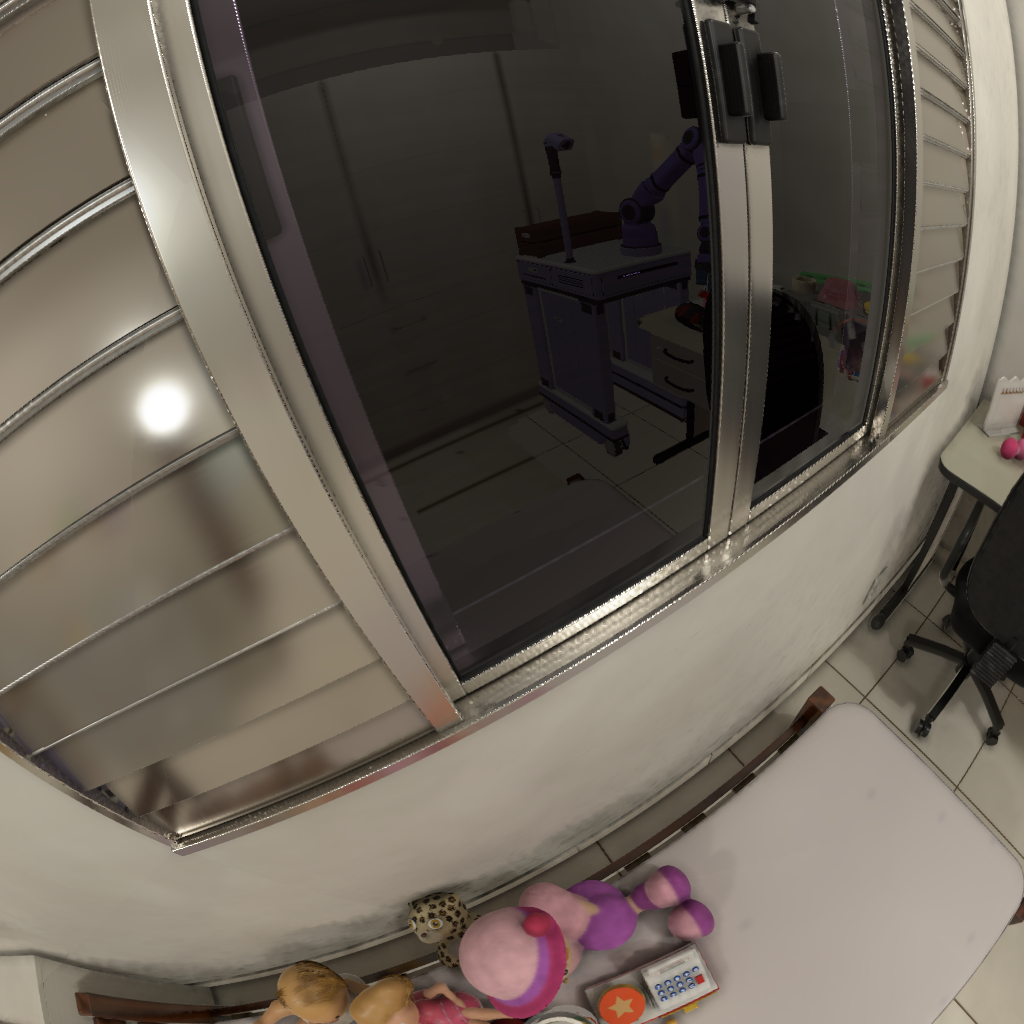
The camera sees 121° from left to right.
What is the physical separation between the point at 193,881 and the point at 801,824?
114.2cm

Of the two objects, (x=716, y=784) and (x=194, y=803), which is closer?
(x=194, y=803)

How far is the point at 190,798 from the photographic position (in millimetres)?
342

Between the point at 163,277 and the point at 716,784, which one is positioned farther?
the point at 716,784

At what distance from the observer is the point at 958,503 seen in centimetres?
125.0

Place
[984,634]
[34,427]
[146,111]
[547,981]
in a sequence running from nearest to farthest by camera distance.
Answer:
1. [146,111]
2. [34,427]
3. [547,981]
4. [984,634]

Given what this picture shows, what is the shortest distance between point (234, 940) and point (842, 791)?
1352 mm

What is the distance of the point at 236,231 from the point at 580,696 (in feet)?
1.773

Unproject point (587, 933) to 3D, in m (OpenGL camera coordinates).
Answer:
(0.145, -0.812, -0.677)

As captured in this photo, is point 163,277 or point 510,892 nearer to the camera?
point 163,277

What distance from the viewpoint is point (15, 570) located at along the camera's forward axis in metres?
0.175

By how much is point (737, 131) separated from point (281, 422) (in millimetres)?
370

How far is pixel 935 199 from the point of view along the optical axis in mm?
415

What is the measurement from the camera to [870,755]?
2.746ft

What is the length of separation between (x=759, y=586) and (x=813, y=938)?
0.810 m

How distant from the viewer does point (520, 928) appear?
0.564 meters

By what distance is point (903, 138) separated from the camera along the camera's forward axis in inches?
13.35

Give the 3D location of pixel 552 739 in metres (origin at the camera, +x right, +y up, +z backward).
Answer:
(0.051, -0.288, -0.567)

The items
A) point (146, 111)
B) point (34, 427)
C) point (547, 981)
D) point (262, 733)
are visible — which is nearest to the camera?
point (146, 111)

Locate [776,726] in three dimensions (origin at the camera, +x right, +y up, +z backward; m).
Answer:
(0.806, -0.653, -1.225)

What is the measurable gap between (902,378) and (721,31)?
63.2 cm

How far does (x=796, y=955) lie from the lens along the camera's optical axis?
1.839 feet

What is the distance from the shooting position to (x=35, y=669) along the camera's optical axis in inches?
8.01
